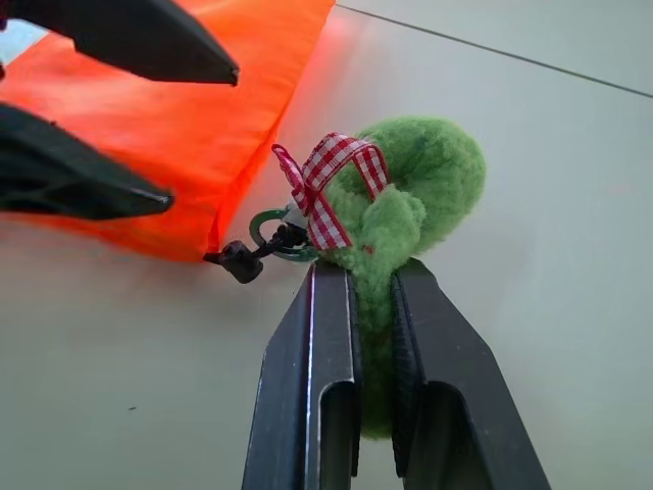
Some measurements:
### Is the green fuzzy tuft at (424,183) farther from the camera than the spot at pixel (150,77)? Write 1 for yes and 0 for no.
0

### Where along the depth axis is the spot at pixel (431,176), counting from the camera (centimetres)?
9.7 cm

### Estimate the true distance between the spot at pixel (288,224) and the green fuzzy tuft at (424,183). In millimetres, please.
38 mm

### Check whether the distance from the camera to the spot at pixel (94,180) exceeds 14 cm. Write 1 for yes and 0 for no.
0

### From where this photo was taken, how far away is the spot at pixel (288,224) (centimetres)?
11.0 cm

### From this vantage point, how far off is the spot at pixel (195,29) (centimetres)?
12.5 cm

